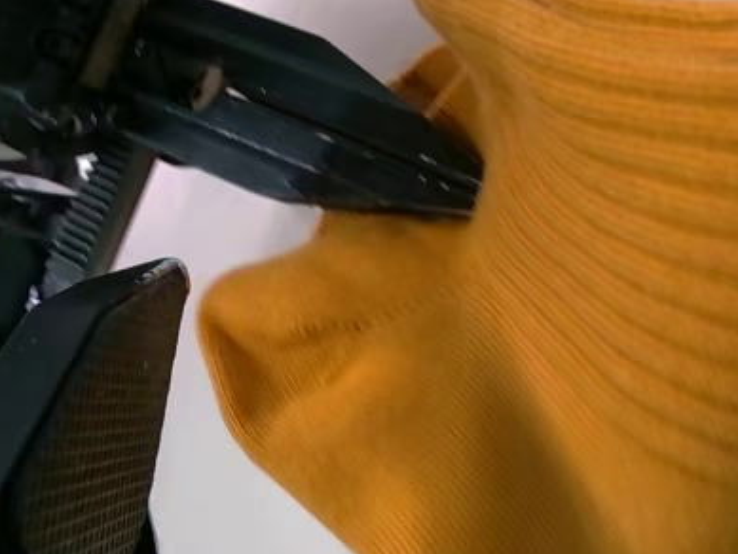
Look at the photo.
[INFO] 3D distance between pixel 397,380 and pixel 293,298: 3.4 cm.
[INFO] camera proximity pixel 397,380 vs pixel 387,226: Pixel 397,380.
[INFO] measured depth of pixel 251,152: 14.0 cm.
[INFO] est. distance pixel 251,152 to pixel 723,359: 9.7 cm.
